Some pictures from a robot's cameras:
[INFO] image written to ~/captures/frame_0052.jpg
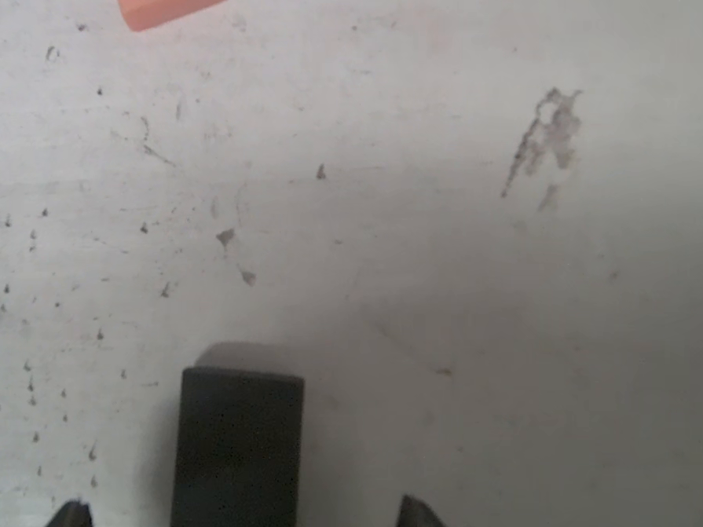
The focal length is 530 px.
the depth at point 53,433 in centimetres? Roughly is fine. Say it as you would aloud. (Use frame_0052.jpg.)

Eleven centimetres.

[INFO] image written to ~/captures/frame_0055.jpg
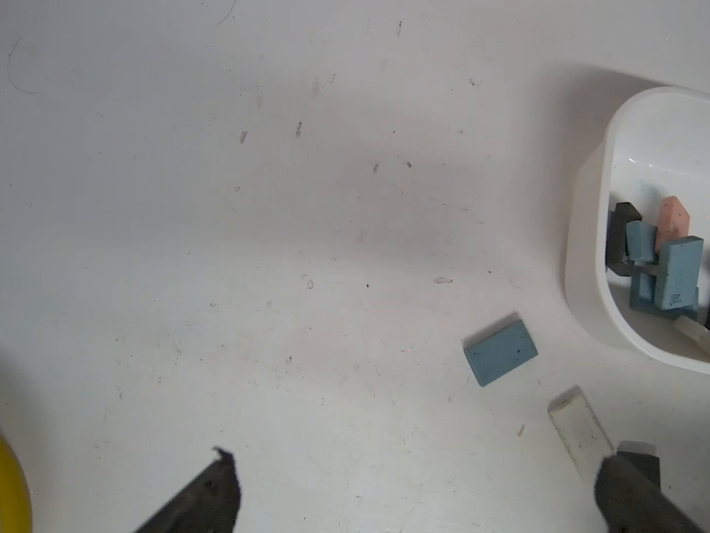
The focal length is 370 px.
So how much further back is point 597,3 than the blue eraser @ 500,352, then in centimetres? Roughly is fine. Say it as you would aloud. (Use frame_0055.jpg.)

Six centimetres.

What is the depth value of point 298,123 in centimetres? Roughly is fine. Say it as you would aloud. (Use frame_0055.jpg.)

Twenty-nine centimetres.

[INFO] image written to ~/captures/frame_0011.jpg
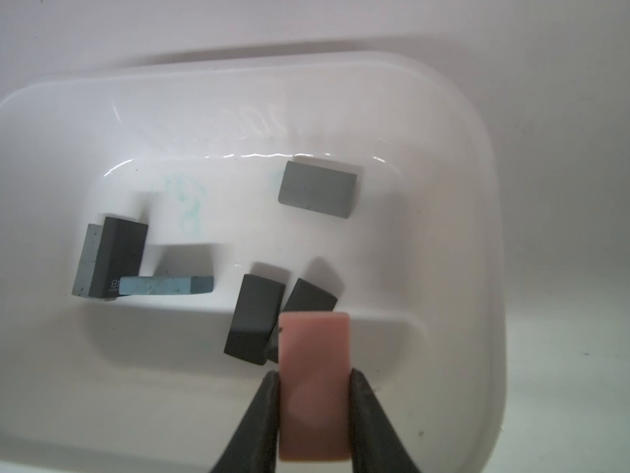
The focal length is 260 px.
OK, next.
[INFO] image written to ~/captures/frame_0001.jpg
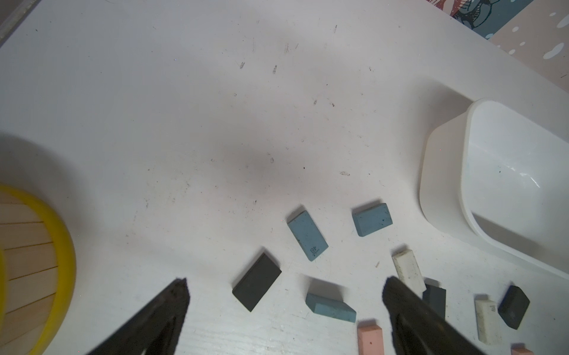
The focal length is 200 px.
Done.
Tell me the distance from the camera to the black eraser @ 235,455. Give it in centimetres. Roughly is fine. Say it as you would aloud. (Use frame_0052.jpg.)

Eleven centimetres.

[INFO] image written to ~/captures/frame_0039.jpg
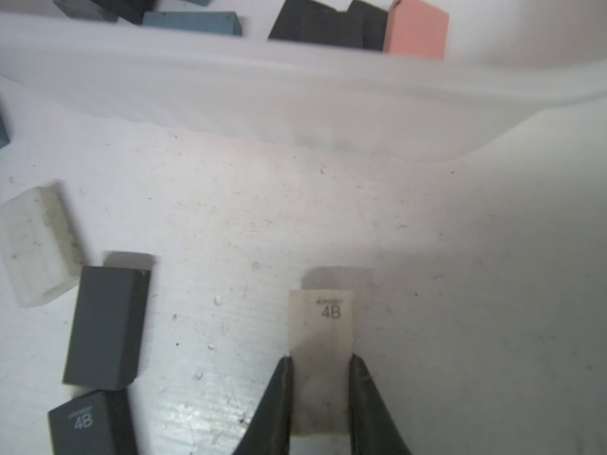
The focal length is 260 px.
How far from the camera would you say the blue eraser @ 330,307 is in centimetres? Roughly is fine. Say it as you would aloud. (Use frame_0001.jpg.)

Nineteen centimetres.

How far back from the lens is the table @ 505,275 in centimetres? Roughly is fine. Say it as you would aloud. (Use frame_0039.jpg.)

Ten centimetres.

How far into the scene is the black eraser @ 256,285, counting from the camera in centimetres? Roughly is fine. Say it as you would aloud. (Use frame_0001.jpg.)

Nineteen centimetres.

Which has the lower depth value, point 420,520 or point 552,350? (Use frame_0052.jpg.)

Point 420,520.

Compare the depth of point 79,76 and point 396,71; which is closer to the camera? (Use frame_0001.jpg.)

Point 79,76.

